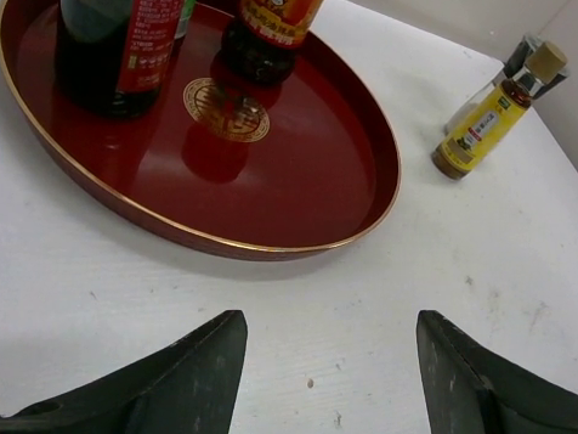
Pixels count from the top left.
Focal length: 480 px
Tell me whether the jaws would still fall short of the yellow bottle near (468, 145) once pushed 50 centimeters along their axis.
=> No
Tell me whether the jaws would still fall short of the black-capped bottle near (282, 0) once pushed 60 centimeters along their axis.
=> No
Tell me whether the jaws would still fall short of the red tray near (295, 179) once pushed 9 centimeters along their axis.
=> Yes
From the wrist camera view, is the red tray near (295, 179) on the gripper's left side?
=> Yes
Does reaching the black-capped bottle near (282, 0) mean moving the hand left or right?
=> Left
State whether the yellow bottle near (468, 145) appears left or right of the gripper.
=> Right
